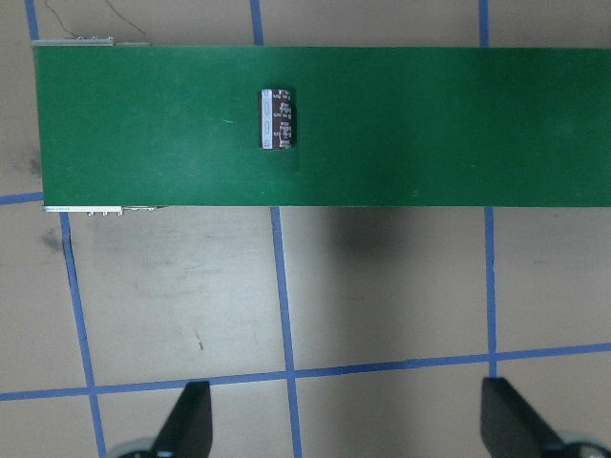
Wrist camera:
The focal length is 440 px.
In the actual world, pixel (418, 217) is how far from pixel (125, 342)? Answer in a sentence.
The distance is about 372 millimetres.
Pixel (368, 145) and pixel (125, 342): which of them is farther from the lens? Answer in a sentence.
It's pixel (125, 342).
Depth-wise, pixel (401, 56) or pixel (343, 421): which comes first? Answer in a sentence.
Pixel (401, 56) is closest.
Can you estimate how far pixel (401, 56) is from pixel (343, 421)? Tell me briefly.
Around 416 millimetres.
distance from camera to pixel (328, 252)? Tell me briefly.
509 millimetres.
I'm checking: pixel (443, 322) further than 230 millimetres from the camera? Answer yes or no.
Yes
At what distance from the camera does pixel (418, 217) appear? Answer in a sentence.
The camera is 503 millimetres from pixel (418, 217).
